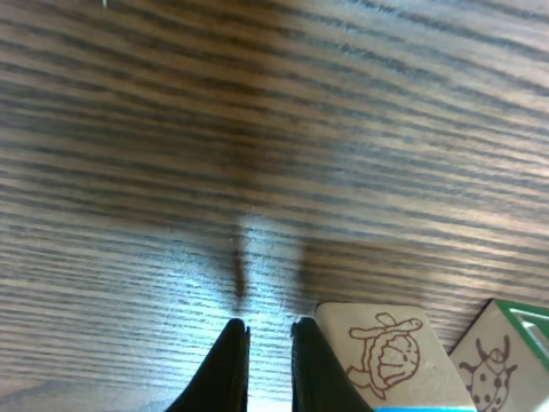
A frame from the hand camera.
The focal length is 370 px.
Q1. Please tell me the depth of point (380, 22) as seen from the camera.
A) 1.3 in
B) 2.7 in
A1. B) 2.7 in

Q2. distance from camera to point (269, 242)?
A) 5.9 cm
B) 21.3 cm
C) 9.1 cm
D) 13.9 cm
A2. C) 9.1 cm

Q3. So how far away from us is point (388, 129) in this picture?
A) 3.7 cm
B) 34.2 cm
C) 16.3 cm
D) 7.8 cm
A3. D) 7.8 cm

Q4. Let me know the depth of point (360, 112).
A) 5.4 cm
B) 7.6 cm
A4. B) 7.6 cm

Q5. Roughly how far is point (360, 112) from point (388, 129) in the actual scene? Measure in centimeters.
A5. 0.7 cm.

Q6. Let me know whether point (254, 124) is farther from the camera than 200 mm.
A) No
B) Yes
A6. A) No

